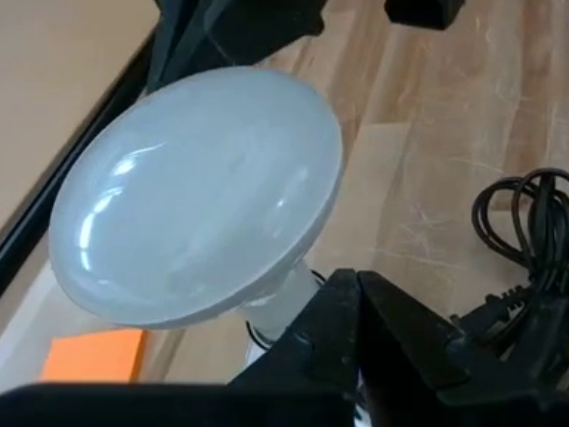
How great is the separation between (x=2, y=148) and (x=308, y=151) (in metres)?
0.556

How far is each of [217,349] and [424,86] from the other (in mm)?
244

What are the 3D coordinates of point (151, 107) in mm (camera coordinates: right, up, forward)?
(-43, 34, 155)

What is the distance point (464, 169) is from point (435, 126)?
4.6cm

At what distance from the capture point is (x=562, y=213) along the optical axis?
0.767 feet

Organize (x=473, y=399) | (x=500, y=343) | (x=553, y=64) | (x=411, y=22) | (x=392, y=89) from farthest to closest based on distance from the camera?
(x=392, y=89) → (x=553, y=64) → (x=500, y=343) → (x=411, y=22) → (x=473, y=399)

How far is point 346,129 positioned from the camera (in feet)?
1.199

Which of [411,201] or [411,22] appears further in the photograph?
[411,201]

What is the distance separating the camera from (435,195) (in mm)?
300

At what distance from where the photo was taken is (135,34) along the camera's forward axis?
0.622m

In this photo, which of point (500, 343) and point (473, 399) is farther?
point (500, 343)

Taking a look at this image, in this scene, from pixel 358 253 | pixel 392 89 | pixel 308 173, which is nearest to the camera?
pixel 308 173

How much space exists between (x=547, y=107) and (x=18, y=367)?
40.5cm

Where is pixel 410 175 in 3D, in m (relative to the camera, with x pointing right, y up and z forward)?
(0.084, 0.026, 0.317)

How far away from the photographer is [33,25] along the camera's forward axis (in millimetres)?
804

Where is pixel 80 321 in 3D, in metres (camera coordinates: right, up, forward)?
(-0.147, -0.078, 0.348)

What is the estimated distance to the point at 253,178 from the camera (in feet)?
0.426

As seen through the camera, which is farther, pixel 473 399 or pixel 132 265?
pixel 132 265

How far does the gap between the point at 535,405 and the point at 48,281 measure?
41.2 cm

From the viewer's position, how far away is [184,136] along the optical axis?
0.145 meters

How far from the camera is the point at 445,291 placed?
26.0 cm

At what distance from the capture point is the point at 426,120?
0.341 m

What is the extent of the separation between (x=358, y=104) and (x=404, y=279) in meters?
0.163
